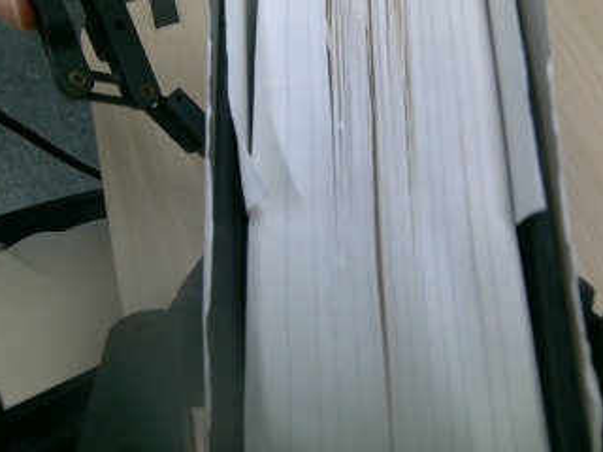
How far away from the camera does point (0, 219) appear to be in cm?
48.2

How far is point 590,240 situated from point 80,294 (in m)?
0.40

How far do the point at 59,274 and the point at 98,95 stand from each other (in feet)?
0.89

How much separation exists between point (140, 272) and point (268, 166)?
229mm

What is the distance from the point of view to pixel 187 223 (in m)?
0.28

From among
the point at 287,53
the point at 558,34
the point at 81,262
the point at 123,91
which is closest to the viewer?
the point at 287,53

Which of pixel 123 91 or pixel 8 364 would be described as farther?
pixel 8 364

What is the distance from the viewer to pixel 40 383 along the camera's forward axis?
0.35 m

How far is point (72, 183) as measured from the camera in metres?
1.10

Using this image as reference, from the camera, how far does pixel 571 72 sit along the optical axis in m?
0.28

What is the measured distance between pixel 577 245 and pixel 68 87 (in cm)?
28.1

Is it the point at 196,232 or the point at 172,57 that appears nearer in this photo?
the point at 196,232

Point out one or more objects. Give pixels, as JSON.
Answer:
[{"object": "pages", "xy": [383, 245]}]

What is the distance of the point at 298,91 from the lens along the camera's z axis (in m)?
0.09

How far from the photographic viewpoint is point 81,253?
38.9cm

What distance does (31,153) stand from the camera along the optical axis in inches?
45.22

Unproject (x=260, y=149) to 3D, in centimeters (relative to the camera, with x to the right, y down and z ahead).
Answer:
(-0.8, -1.5, 8.0)

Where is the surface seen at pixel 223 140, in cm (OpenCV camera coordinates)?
(-1.7, -1.9, 9.4)
